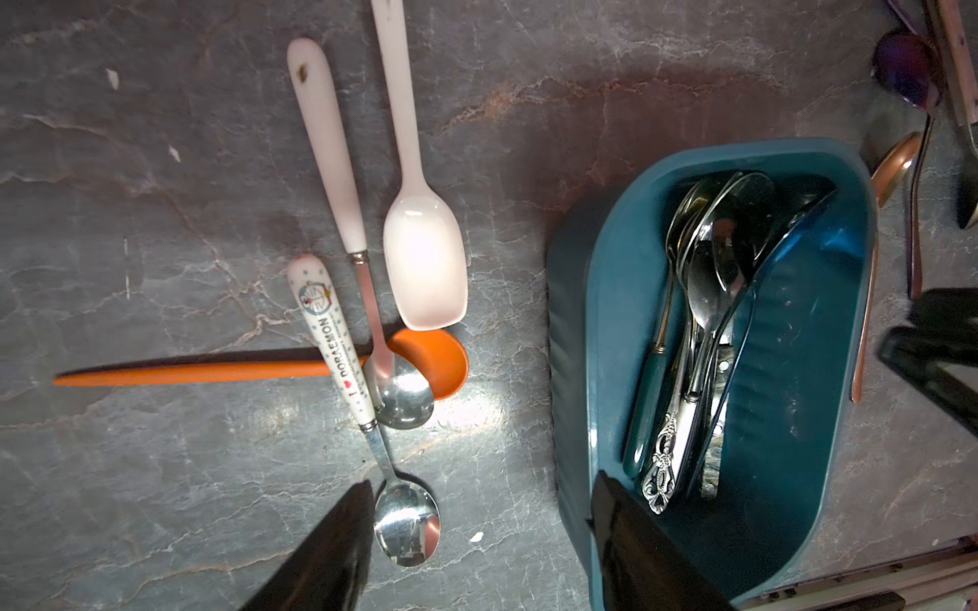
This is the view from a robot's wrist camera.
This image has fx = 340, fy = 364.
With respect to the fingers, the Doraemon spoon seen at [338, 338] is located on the left.
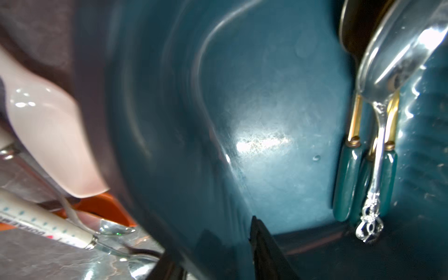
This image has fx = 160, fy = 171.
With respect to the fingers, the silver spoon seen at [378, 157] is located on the right.
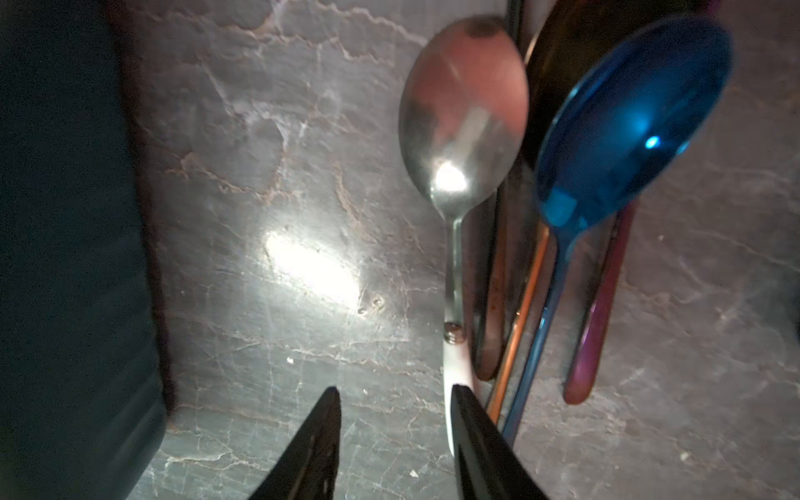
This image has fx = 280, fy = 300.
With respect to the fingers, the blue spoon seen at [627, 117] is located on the right.
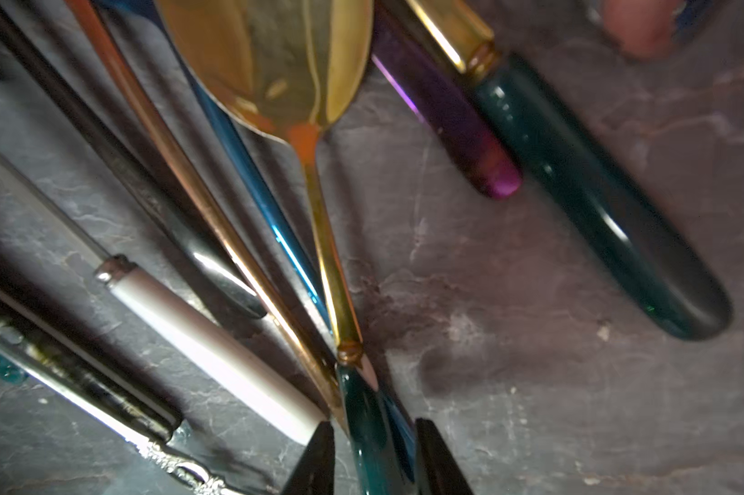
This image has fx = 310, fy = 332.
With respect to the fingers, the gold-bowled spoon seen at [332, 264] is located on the left.
